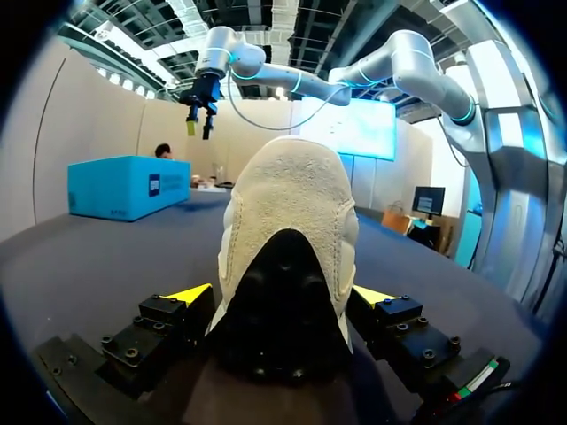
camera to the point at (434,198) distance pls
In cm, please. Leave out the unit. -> 179.2
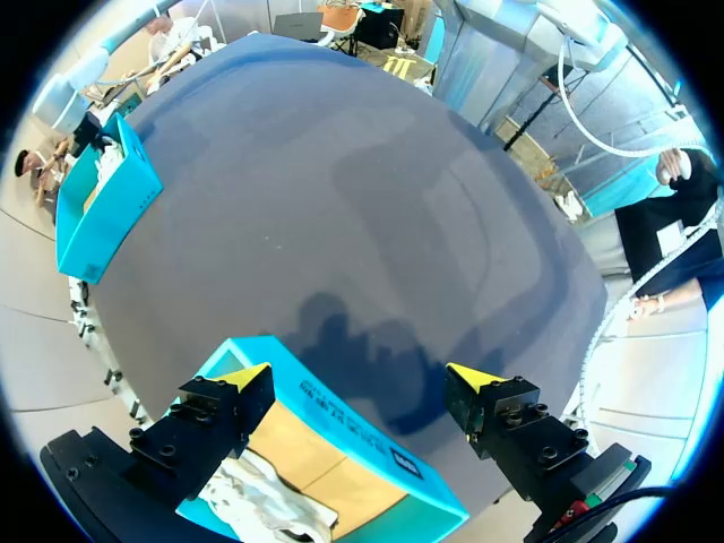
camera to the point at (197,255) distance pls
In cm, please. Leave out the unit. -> 34.5
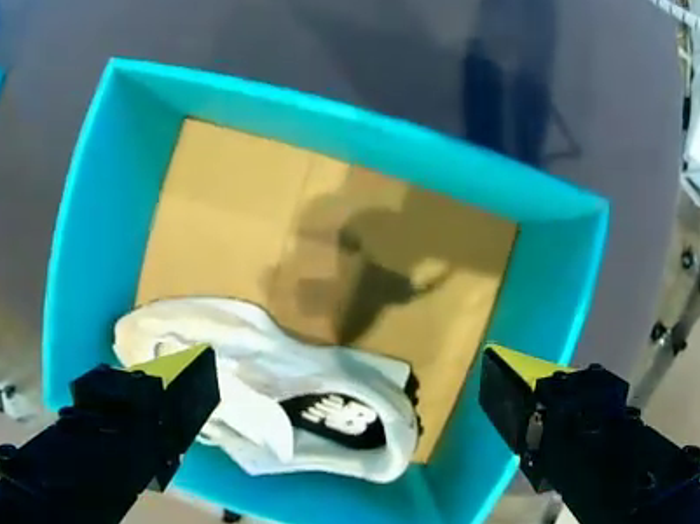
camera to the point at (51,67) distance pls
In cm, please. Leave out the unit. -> 33.7
